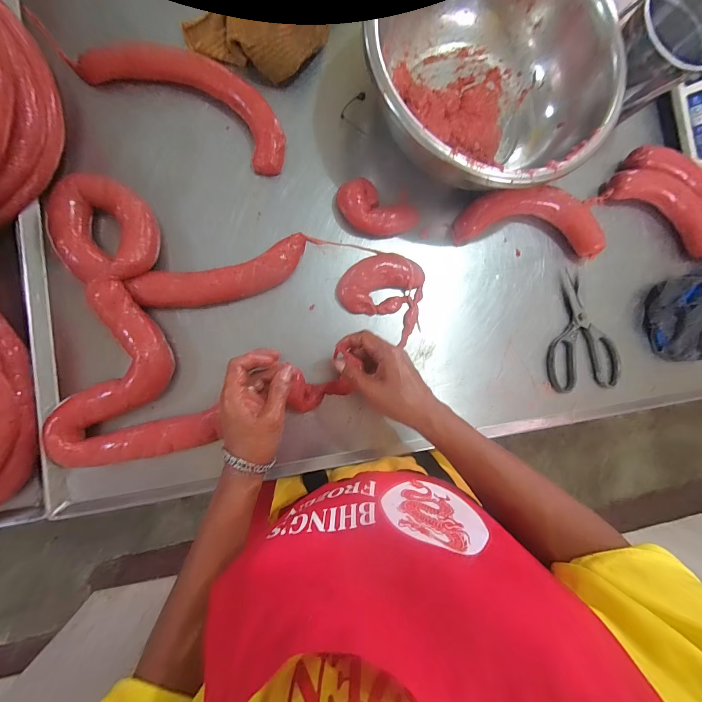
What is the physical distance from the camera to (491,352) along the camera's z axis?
50.3 cm

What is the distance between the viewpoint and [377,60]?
0.374m

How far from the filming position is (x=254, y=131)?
44.5 cm

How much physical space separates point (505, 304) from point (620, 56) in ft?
1.123

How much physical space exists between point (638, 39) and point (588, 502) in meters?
1.599

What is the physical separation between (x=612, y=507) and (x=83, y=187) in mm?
2015

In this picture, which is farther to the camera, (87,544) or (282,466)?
(87,544)

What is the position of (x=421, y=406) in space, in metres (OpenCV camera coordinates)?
(0.077, 0.060, 0.343)

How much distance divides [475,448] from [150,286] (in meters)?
0.433

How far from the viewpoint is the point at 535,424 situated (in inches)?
19.48

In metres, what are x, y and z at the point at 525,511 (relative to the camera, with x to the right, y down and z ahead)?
(0.175, 0.160, 0.314)

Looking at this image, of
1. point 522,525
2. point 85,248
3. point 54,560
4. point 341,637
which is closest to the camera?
point 341,637

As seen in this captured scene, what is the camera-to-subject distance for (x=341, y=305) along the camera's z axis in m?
0.466

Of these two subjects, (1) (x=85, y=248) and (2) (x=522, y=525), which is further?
(1) (x=85, y=248)

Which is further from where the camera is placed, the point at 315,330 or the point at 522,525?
the point at 315,330

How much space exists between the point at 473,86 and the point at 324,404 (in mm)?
558

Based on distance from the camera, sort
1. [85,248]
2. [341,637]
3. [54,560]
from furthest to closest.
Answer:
[54,560]
[85,248]
[341,637]

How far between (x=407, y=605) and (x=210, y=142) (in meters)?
0.568

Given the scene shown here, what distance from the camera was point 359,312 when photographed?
466 millimetres

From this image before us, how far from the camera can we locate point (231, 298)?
1.392 ft

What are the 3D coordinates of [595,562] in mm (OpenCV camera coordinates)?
(208, 179, 267)

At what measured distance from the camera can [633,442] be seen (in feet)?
4.630

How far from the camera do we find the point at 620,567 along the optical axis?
0.258 metres
